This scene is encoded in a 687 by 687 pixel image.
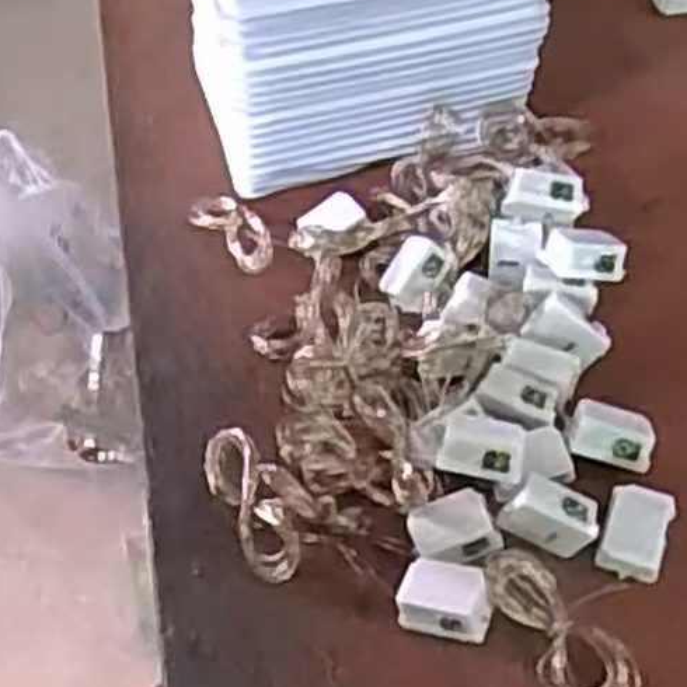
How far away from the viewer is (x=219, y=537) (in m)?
0.370

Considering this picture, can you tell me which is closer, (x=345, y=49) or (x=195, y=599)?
(x=195, y=599)

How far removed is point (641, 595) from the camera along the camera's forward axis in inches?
13.77

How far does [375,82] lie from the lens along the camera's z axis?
445mm

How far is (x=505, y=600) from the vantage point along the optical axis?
340mm

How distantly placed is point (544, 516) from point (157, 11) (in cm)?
34.2

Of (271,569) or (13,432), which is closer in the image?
(271,569)

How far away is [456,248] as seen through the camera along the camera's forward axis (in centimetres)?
42.1

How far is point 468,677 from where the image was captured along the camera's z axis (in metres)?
0.335

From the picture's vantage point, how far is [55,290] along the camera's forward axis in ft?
3.675

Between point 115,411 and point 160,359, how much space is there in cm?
73.2

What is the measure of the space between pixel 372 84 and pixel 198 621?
0.221 metres

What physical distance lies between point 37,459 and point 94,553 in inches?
4.68

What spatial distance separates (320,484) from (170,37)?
0.281 metres

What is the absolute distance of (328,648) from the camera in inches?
13.57

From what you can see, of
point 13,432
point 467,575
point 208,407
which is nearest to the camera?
point 467,575

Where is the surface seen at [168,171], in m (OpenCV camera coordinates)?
(-0.076, -0.074, 0.479)

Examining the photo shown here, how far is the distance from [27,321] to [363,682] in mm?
851

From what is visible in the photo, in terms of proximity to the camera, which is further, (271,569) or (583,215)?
(583,215)

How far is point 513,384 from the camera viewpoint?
15.03 inches

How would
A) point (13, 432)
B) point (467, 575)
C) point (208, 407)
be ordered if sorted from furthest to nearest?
point (13, 432) → point (208, 407) → point (467, 575)

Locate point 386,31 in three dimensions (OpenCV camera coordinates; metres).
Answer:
(0.016, -0.119, 0.425)

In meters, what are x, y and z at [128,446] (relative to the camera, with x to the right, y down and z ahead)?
(-0.223, 0.107, 1.146)
